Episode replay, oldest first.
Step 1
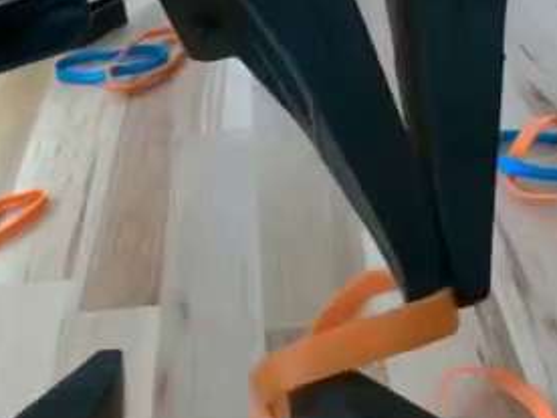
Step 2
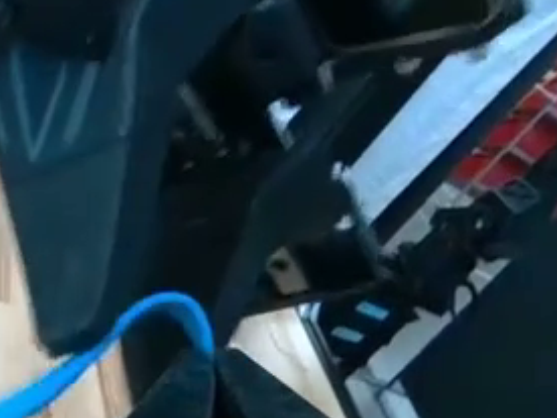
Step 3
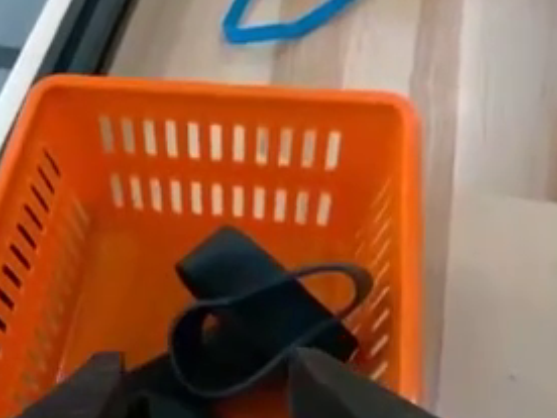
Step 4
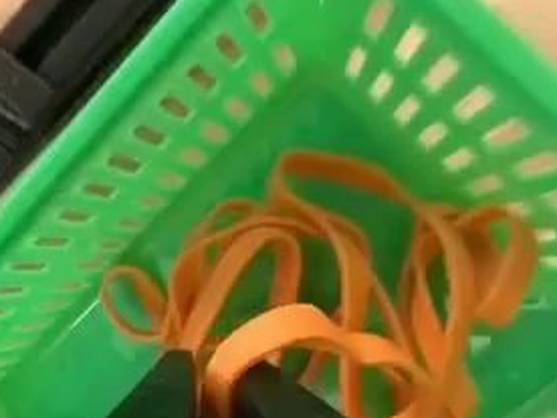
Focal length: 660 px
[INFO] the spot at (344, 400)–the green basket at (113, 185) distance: 0.07m
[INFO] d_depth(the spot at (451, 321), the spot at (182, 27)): 0.03m
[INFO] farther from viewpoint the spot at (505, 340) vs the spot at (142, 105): the spot at (505, 340)
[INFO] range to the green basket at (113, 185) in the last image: 0.12m
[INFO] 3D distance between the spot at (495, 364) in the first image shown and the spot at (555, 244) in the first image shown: 0.06m
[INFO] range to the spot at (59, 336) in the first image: 0.27m
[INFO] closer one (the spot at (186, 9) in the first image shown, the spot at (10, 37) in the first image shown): the spot at (186, 9) in the first image shown
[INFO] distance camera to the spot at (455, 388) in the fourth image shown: 0.13m
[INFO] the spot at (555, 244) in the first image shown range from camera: 0.28m
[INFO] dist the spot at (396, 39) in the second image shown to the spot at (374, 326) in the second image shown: 0.66m
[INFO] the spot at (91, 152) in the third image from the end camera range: 0.11m
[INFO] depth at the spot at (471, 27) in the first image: 0.10m
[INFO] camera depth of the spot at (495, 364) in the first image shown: 0.24m
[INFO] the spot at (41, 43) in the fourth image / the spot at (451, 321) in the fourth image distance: 0.10m
